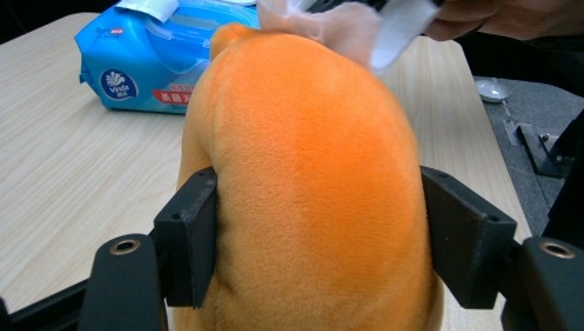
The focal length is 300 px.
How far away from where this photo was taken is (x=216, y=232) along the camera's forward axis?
0.254 feet

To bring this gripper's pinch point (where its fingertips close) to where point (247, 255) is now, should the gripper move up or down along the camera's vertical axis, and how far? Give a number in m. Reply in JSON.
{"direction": "down", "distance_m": 0.025}

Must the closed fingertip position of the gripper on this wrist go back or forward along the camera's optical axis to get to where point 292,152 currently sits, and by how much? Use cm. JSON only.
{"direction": "back", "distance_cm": 3.5}

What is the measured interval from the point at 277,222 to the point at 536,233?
3.851 ft

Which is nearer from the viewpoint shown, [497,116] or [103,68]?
[103,68]

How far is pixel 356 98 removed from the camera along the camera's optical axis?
0.085 m

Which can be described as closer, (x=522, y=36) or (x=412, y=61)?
(x=522, y=36)

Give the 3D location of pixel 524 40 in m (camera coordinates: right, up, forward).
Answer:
(0.166, 0.089, 0.212)

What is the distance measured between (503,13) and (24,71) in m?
0.474

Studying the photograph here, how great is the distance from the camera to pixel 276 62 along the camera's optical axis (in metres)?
0.089

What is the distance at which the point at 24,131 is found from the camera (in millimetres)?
263

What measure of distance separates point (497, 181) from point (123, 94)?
30.9 cm

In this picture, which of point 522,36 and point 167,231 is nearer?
point 167,231

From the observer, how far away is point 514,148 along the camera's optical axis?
1.201 m

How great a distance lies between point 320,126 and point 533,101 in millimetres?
1799

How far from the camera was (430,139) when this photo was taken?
24.7cm

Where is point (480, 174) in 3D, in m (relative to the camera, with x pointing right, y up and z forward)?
(0.138, -0.006, 0.219)

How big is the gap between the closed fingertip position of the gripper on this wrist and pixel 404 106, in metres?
0.208

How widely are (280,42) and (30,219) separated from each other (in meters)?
0.211

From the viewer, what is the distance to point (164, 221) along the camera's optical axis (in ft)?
0.213

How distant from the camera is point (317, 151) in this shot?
73 millimetres

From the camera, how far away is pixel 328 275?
0.065m

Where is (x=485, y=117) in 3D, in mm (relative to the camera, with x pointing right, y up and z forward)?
(175, 43, 268)

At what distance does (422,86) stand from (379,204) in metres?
0.279

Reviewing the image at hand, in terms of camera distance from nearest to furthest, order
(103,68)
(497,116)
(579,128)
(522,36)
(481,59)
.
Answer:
(522,36) → (103,68) → (579,128) → (481,59) → (497,116)

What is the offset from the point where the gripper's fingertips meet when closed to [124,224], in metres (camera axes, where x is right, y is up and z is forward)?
(-0.113, -0.042, 0.085)

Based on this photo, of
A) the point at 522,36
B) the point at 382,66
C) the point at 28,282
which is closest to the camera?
the point at 382,66
